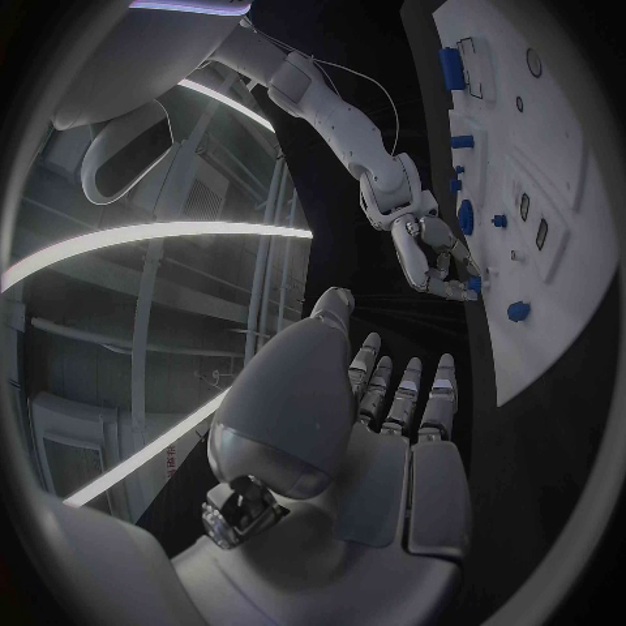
What's the z-distance of the spot at (192, 318) from the camera (feet)? Round it. Approximately 6 ft.
What's the z-distance of the spot at (158, 384) from the camera (feet)? Round it. Approximately 5 ft.
What's the z-distance of the spot at (170, 273) from the camera (feet)? Round it. Approximately 5 ft.
What's the z-distance of the spot at (180, 161) from the camera (feet)? Round it. Approximately 5 ft.
